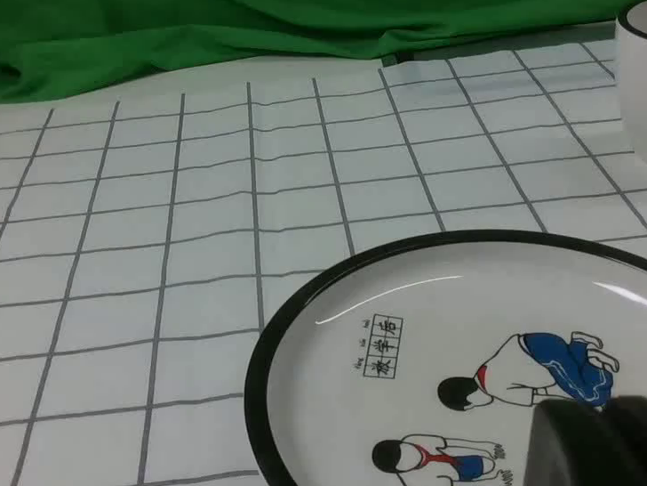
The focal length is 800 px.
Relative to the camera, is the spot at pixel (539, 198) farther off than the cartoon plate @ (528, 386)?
Yes.
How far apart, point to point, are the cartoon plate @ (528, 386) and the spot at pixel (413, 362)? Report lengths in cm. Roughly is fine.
Straight line: 4 cm.
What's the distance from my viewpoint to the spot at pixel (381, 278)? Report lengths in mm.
Approximately 357 mm.
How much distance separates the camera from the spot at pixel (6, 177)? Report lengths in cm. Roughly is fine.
The depth is 50 cm.
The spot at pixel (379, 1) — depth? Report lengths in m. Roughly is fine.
The depth is 0.62 m.
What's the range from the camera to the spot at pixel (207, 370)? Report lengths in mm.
338 mm, roughly.
